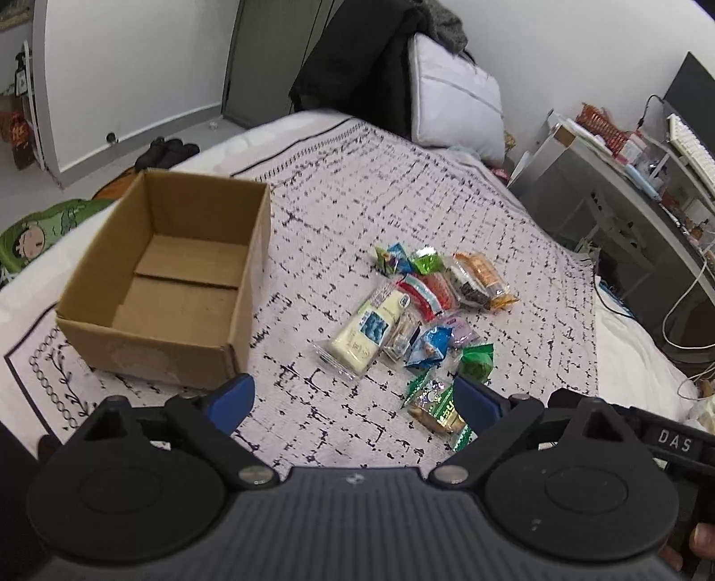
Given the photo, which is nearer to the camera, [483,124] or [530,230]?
[530,230]

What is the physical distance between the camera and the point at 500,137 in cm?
78.6

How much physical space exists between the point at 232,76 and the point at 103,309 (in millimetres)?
1559

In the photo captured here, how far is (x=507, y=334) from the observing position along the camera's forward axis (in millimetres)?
396

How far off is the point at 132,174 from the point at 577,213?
62.34 inches

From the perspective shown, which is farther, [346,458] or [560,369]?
[560,369]

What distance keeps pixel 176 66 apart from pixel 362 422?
59.99 inches

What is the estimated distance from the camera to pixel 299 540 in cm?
4.3

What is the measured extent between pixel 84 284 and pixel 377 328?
281 mm

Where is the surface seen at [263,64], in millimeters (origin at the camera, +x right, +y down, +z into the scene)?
(-409, -1047, 1174)

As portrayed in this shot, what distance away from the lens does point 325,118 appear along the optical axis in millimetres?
637

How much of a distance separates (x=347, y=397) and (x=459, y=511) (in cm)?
25.6

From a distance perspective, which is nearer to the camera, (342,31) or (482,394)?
(482,394)

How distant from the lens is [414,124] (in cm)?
63.1

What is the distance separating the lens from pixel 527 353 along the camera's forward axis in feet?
1.282

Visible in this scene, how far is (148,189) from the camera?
0.304 meters

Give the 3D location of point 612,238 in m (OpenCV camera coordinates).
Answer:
(0.720, -0.167, 0.707)

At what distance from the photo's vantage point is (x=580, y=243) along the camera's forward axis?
0.746 m

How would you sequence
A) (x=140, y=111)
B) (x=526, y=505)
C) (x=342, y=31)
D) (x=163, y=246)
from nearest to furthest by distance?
(x=526, y=505) < (x=163, y=246) < (x=342, y=31) < (x=140, y=111)

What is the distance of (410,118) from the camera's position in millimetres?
638

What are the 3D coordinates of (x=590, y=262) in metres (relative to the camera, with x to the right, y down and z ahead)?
(0.519, -0.079, 0.595)

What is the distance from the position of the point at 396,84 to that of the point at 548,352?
1.941 ft

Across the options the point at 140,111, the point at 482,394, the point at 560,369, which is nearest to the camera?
the point at 482,394
